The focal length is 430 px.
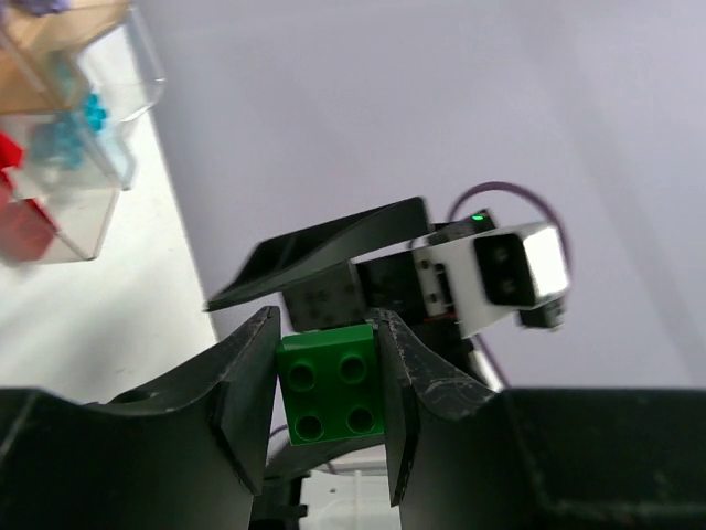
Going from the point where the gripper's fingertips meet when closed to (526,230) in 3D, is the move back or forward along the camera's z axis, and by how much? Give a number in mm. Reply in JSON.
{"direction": "forward", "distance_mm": 73}

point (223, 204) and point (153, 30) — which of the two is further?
point (223, 204)

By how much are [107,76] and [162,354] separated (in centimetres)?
31.4

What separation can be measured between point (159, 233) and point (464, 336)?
0.423 m

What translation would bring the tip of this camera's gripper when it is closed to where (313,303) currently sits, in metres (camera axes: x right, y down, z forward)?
(-0.013, 0.004, 0.114)

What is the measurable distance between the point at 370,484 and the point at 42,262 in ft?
1.336

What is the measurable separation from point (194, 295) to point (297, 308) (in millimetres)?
400

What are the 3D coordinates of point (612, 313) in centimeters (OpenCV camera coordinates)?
(41.4, 6.8, 66.2)

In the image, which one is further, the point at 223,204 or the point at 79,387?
the point at 223,204

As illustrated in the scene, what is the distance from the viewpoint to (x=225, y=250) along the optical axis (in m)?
0.685

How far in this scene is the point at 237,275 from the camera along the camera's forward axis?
0.229 m

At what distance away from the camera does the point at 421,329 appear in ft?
0.824

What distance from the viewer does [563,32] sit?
1.777 ft

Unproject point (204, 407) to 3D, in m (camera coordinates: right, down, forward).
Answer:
(-0.023, 0.023, 0.072)

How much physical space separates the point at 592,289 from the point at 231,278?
1.849ft

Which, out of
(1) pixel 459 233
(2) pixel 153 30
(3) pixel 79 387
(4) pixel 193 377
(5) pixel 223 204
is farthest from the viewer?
(5) pixel 223 204

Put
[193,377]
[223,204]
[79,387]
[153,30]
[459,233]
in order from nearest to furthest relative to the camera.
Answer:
[193,377], [459,233], [79,387], [153,30], [223,204]

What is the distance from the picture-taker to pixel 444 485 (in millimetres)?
59

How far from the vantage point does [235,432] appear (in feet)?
0.293

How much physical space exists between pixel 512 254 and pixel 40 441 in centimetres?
22.2

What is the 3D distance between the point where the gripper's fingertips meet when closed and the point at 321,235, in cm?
10.1

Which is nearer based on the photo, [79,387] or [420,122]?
[79,387]

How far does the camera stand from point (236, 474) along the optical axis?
91mm

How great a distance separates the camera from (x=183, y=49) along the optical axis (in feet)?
1.864

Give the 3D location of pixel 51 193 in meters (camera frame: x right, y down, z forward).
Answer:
(-0.240, -0.062, 0.351)

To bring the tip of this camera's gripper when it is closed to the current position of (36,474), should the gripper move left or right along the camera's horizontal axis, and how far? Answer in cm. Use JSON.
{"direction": "left", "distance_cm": 2.2}

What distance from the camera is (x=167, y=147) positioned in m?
0.617
